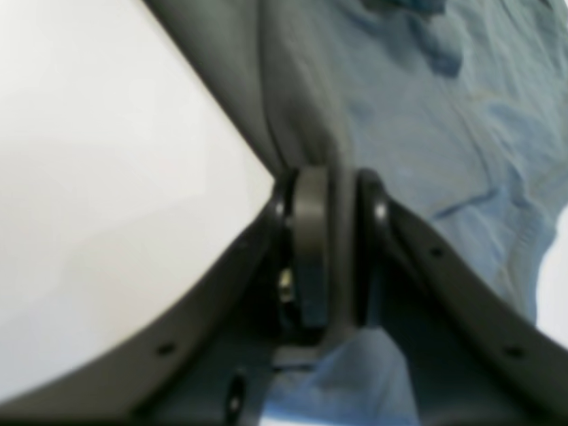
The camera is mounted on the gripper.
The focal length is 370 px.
is point (301, 231) more distant from the lens than point (169, 246)
True or false?
Answer: false
Where along the depth axis is point (67, 213), counting from the camera? Answer in metres.
Answer: 0.104 metres
Give an estimate of the distance between point (363, 125) and point (345, 241). Answer in metres.
Answer: 0.071 metres
